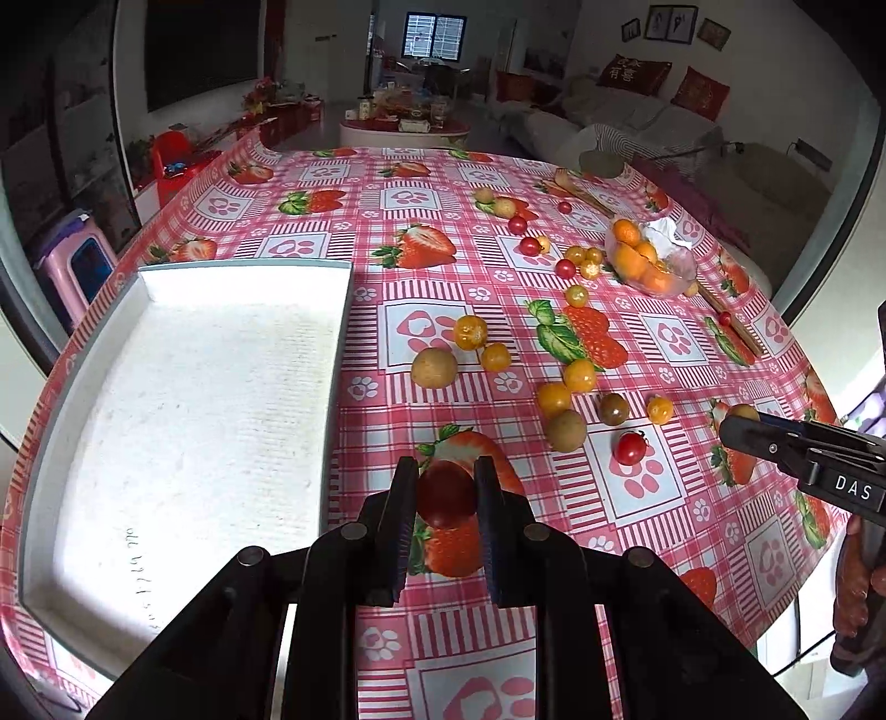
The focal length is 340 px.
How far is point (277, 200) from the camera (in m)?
0.366
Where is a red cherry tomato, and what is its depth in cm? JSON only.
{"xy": [632, 443], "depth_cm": 19.1}
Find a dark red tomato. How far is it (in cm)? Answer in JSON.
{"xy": [447, 490], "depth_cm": 10.7}
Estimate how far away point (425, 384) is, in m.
0.204
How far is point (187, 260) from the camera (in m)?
0.268
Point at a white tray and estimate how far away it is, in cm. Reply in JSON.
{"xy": [186, 448], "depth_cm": 15.7}
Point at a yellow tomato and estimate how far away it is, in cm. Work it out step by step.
Location: (555, 398)
Edge pixels: (538, 405), (569, 390)
Apparent size = √((569 − 538)² + (405 − 390)²) = 34 px
Actual size ≈ 2.2 cm
Distance from the camera = focal length × actual size / apparent size = 340 × 2.2 / 34 = 22.0 cm
